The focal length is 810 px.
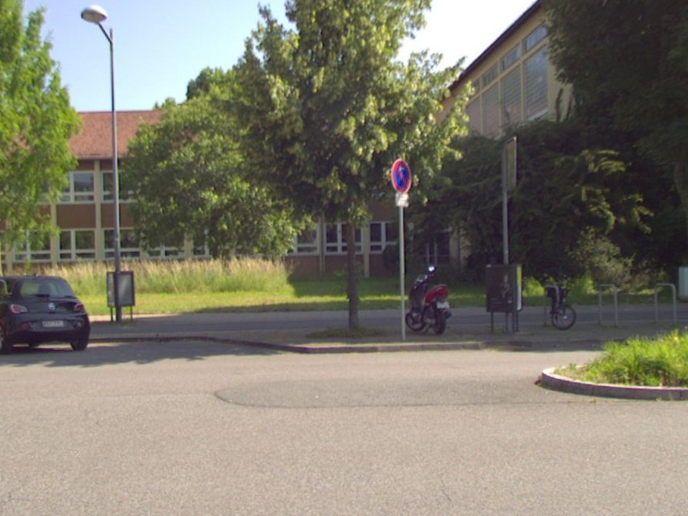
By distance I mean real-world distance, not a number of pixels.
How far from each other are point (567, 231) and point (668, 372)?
21018mm

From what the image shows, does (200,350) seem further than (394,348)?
Yes

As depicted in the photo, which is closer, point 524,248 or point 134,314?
point 134,314

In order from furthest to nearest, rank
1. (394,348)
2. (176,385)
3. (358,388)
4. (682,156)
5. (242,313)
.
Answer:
(682,156)
(242,313)
(394,348)
(176,385)
(358,388)

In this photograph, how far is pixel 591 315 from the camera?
2105 centimetres

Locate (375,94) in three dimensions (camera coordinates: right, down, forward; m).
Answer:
(0.53, -2.87, 14.81)

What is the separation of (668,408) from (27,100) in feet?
104

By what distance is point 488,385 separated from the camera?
9010 mm

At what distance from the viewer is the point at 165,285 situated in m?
31.0

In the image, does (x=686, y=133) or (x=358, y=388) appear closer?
(x=358, y=388)

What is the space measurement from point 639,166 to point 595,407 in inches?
989

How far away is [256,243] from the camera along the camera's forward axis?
3514cm

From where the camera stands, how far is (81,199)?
1977 inches

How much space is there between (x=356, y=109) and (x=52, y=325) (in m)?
6.72

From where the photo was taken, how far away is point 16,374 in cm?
1119

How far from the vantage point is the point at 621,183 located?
31138mm

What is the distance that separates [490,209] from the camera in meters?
29.6

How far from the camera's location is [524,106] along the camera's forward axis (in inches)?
1553

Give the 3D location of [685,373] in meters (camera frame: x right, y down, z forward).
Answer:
(3.24, 1.08, 8.09)

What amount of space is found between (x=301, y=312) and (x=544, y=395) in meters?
15.7

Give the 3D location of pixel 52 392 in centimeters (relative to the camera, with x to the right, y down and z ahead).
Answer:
(-328, 147, 889)

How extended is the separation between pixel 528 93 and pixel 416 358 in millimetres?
27978

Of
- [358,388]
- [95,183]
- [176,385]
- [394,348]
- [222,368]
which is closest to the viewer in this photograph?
[358,388]
